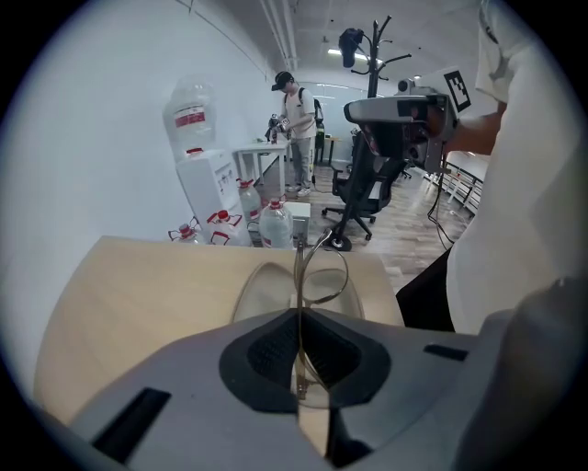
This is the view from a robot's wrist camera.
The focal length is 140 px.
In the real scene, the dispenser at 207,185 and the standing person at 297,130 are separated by 1372 mm, point to point.
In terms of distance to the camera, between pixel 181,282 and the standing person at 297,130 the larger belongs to the standing person at 297,130.
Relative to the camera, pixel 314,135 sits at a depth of 1588 mm.
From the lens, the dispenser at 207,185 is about 791 mm away.
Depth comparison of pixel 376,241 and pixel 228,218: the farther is pixel 376,241.
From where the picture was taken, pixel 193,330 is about 152 mm away.
